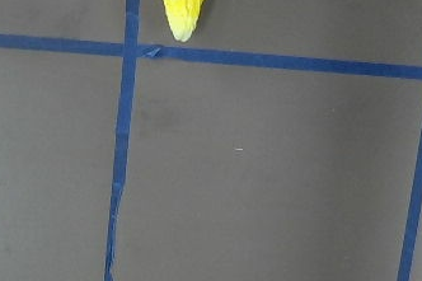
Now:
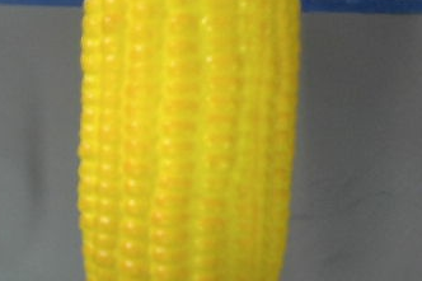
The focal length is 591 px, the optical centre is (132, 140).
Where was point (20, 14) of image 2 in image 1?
out of view
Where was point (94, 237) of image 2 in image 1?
moved
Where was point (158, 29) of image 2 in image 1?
out of view
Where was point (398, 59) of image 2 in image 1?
out of view
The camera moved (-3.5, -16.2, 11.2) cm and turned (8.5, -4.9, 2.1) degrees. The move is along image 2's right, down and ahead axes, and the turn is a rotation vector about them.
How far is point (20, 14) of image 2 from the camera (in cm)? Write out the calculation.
Match in image 1: out of view, so can't triangulate
Depth by eye ≈ 32.8 cm
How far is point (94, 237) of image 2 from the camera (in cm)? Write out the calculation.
Match in image 1: it moved, so can't triangulate
Depth by eye ≈ 13.8 cm
